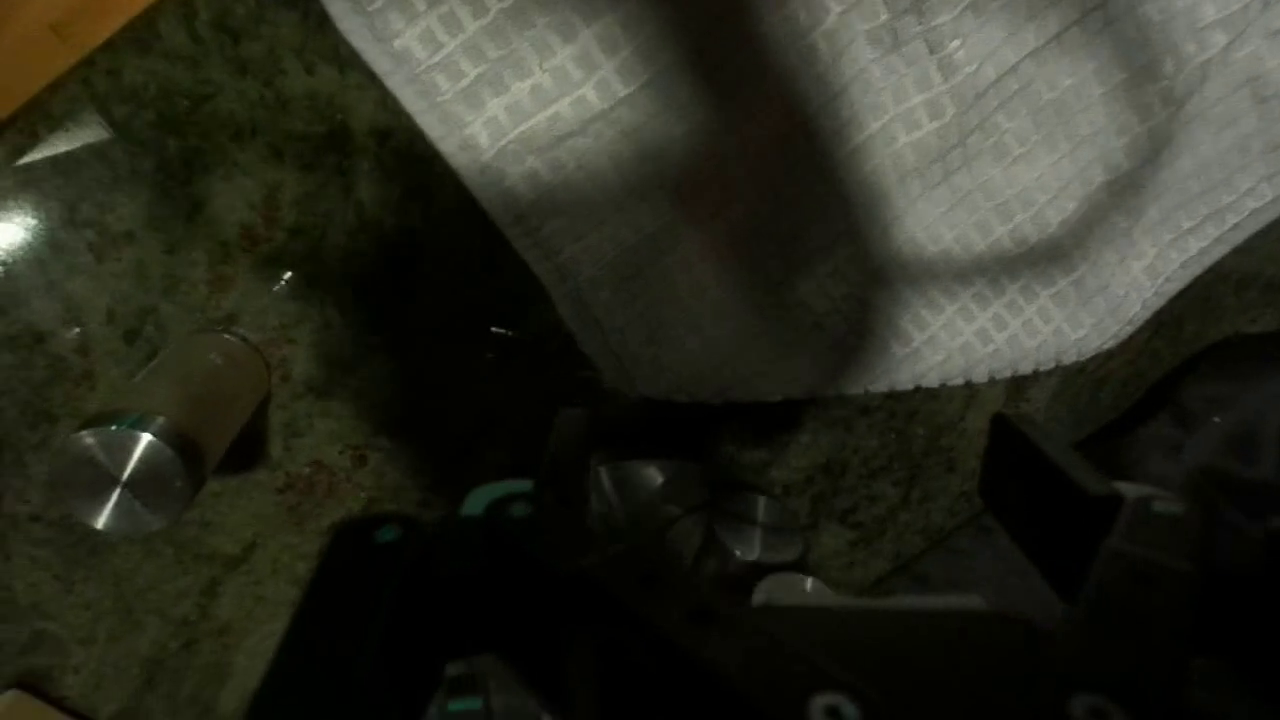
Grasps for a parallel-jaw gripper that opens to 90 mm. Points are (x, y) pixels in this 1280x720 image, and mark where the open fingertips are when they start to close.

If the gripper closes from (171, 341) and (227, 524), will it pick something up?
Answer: Yes

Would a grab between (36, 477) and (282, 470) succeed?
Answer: Yes

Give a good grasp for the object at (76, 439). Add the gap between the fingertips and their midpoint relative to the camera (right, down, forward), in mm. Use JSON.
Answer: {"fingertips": [[65, 391], [236, 490]], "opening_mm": 65, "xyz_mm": [-180, 30, 270]}

